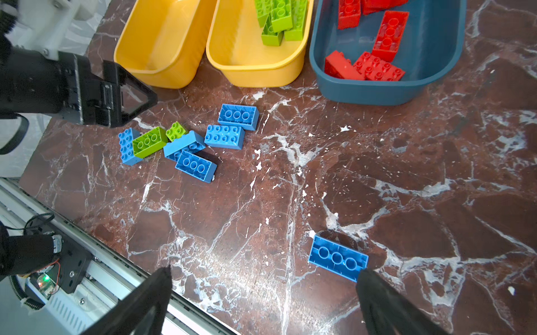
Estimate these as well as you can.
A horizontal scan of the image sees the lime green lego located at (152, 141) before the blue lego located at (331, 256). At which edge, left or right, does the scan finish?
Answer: right
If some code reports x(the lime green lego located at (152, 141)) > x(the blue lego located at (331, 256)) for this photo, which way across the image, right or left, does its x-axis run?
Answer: left
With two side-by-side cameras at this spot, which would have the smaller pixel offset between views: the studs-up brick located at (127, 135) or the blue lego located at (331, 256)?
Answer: the studs-up brick
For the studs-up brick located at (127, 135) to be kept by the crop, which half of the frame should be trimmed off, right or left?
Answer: right
